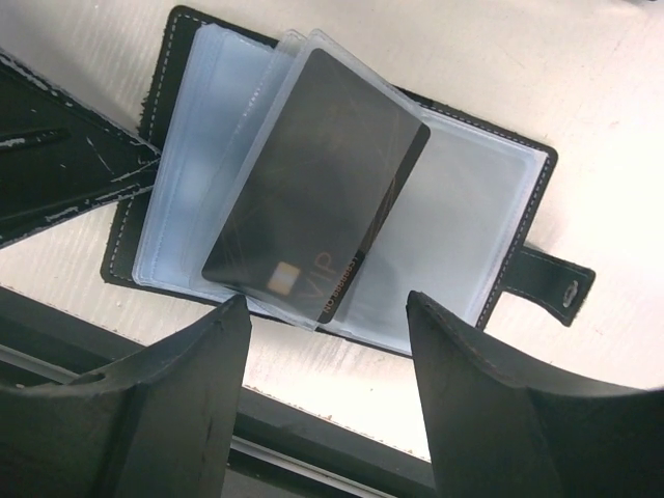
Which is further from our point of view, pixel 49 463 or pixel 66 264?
pixel 66 264

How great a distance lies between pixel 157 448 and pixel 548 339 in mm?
171

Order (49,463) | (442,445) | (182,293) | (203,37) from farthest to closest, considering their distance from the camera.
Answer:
(182,293) → (203,37) → (442,445) → (49,463)

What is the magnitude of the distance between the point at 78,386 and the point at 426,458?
171 millimetres

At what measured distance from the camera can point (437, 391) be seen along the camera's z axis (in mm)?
110

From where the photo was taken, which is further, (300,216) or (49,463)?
(300,216)

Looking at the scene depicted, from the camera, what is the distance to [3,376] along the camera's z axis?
0.547ft

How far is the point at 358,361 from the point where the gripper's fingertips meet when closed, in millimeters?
44

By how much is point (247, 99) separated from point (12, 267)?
0.116 meters

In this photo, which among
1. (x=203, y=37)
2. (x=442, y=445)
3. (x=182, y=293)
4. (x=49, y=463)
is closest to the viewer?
(x=49, y=463)

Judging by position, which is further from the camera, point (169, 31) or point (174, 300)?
point (174, 300)

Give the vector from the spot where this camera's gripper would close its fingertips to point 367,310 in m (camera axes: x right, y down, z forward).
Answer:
(0.015, 0.005, 0.014)

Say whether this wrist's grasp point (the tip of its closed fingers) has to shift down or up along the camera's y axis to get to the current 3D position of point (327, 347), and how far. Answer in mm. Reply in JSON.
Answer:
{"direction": "down", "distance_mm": 23}

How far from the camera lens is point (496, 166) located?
155 mm

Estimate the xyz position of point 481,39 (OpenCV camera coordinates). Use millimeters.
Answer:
(56, -81, 152)

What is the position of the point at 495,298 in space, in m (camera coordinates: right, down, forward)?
(0.068, 0.018, 0.169)

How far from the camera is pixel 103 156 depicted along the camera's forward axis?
12.8 cm

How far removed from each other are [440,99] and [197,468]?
146 mm

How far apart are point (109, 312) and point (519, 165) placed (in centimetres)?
17.5

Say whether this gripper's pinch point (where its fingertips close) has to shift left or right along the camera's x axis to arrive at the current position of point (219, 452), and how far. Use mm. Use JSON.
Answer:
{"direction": "left", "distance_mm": 29}

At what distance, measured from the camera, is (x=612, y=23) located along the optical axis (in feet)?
0.506

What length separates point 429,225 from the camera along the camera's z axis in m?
0.157

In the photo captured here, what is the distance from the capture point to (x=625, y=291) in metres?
0.181

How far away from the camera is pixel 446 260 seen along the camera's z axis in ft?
0.530

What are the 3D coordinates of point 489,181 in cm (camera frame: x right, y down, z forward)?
(6.0, -2.8, 15.6)

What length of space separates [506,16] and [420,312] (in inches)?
4.60

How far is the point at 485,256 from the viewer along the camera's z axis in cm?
16.3
